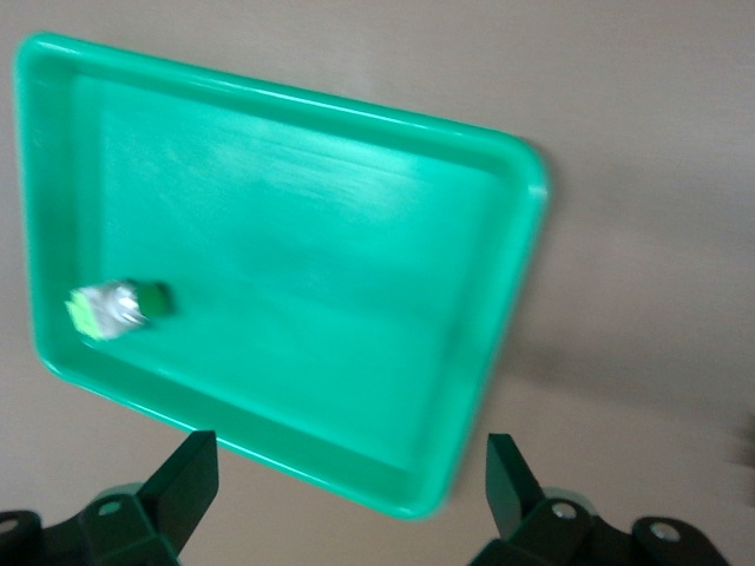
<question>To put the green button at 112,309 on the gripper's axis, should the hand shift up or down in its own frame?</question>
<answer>up</answer>
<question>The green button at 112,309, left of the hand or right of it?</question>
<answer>left</answer>
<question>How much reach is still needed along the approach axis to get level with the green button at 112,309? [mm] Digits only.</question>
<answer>162</answer>
